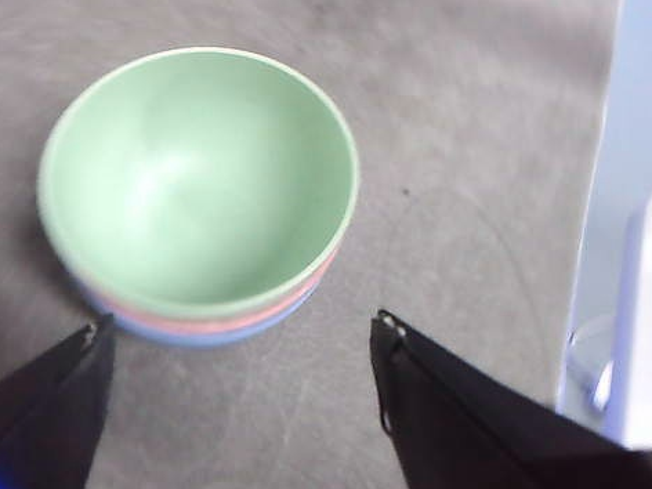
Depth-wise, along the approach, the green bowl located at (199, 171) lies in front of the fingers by 26.0 cm.
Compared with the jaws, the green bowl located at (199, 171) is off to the left.
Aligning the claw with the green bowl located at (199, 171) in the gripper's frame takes 2.9 cm left and 4.5 cm down.
